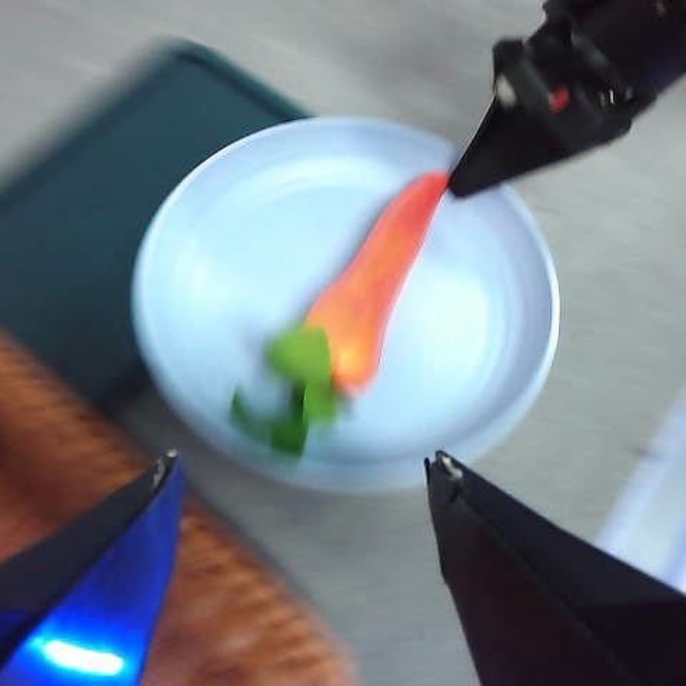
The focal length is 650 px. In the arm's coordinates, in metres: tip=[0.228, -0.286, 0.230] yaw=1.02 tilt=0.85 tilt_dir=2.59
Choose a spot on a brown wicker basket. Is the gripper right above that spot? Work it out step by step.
Brown wicker basket: pixel (56, 430)
Going straight down, the gripper lands at: (315, 618)
Gap right in the picture: about -0.116 m
Gap up in the picture: about 0.074 m
Picture right, in the arm's axes = (cos(yaw), sin(yaw)) = (cos(1.02), sin(1.02)) = (0.523, 0.852)
Picture up, in the arm's axes = (-sin(yaw), cos(yaw)) = (-0.852, 0.523)
Move = gap right * picture right + gap up * picture up = -0.116 * (0.523, 0.852) + 0.074 * (-0.852, 0.523) = (-0.124, -0.060) m
Target = tip + move = (0.228, -0.286) + (-0.124, -0.060) = (0.104, -0.346) m
Length of the move = sqrt((-0.124)^2 + (-0.060)^2) = 0.138 m
Lined up (within 0.02 m)? 0.138 >= 0.02, so no
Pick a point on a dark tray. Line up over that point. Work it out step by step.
Dark tray: pixel (42, 243)
Going straight down, the gripper lands at: (315, 618)
Gap right in the picture: about -0.165 m
Gap up in the picture: about 0.214 m
Picture right, in the arm's axes = (cos(yaw), sin(yaw)) = (cos(1.02), sin(1.02)) = (0.523, 0.852)
Picture up, in the arm's axes = (-sin(yaw), cos(yaw)) = (-0.852, 0.523)
Move = gap right * picture right + gap up * picture up = -0.165 * (0.523, 0.852) + 0.214 * (-0.852, 0.523) = (-0.269, -0.029) m
Target = tip + move = (0.228, -0.286) + (-0.269, -0.029) = (-0.041, -0.315) m
Length of the move = sqrt((-0.269)^2 + (-0.029)^2) = 0.271 m
Lined up before the move (within 0.02 m)? 0.271 >= 0.02, so no
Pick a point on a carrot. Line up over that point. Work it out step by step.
Carrot: pixel (376, 279)
Going straight down, the gripper lands at: (315, 618)
Gap right in the picture: about 0.034 m
Gap up in the picture: about 0.157 m
Picture right, in the arm's axes = (cos(yaw), sin(yaw)) = (cos(1.02), sin(1.02)) = (0.523, 0.852)
Picture up, in the arm's axes = (-sin(yaw), cos(yaw)) = (-0.852, 0.523)
Move = gap right * picture right + gap up * picture up = 0.034 * (0.523, 0.852) + 0.157 * (-0.852, 0.523) = (-0.116, 0.111) m
Target = tip + move = (0.228, -0.286) + (-0.116, 0.111) = (0.112, -0.175) m
Length of the move = sqrt((-0.116)^2 + 0.111^2) = 0.161 m
Lined up before the move (within 0.02 m)? 0.161 >= 0.02, so no
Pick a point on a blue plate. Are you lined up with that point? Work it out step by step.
Blue plate: pixel (256, 215)
Going straight down, the gripper lands at: (315, 618)
Gap right in the picture: about -0.032 m
Gap up in the picture: about 0.212 m
Picture right, in the arm's axes = (cos(yaw), sin(yaw)) = (cos(1.02), sin(1.02)) = (0.523, 0.852)
Picture up, in the arm's axes = (-sin(yaw), cos(yaw)) = (-0.852, 0.523)
Move = gap right * picture right + gap up * picture up = -0.032 * (0.523, 0.852) + 0.212 * (-0.852, 0.523) = (-0.197, 0.084) m
Target = tip + move = (0.228, -0.286) + (-0.197, 0.084) = (0.031, -0.202) m
Length of the move = sqrt((-0.197)^2 + 0.084^2) = 0.214 m
Lined up (within 0.02 m)? 0.214 >= 0.02, so no
